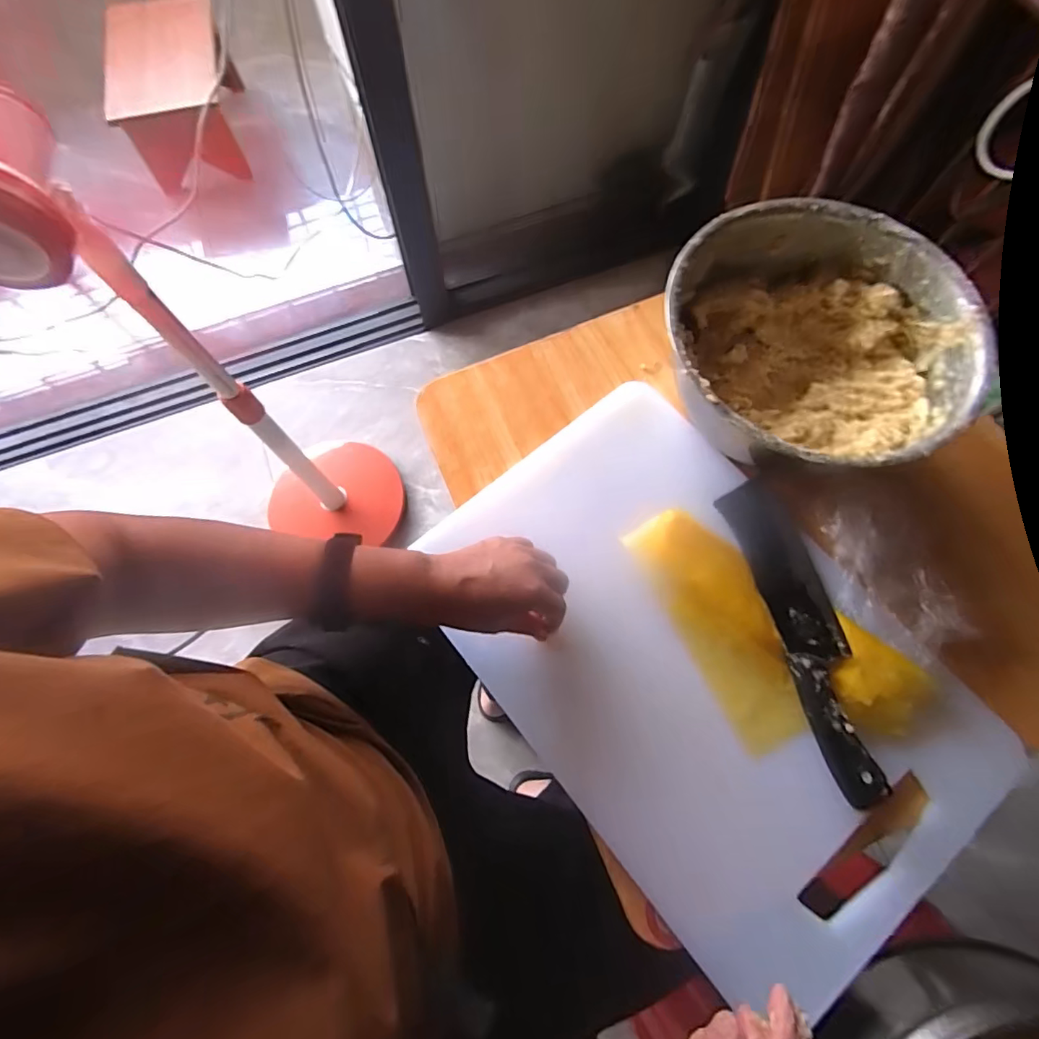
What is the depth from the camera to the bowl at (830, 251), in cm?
50.3
